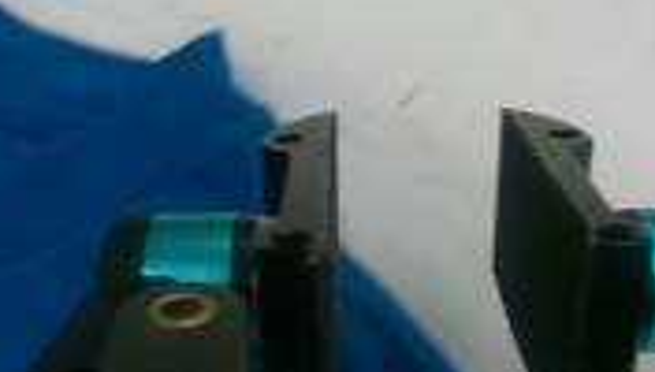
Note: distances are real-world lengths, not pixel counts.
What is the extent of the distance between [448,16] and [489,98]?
2.1 cm

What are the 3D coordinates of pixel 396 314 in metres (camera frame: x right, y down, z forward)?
(0.011, 0.021, 0.132)

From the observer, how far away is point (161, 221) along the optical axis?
8.6cm

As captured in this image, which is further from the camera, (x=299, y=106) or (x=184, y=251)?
(x=299, y=106)

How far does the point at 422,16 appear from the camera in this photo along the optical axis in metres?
0.16

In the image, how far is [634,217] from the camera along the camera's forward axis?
0.280 feet

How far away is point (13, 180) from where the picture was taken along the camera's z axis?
14.8cm

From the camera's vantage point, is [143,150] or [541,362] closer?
[541,362]

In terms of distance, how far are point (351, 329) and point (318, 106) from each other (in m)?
0.04

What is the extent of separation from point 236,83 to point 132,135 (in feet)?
0.07

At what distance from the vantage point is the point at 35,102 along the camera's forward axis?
0.524 ft

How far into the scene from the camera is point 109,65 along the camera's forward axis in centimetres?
16.3

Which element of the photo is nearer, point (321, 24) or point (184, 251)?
point (184, 251)

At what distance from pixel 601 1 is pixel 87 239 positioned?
107mm

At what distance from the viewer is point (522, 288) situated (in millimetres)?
100

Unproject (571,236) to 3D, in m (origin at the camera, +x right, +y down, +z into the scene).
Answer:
(0.025, 0.005, 0.084)

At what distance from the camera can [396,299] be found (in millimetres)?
133

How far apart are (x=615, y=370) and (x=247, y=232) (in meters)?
0.04

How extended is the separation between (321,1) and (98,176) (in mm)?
57

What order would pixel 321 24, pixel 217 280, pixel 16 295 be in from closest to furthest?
pixel 217 280
pixel 16 295
pixel 321 24

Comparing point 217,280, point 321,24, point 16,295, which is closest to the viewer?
point 217,280

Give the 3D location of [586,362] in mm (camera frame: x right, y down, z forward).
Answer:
(26, 18, 82)

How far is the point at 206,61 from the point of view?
15.9 cm
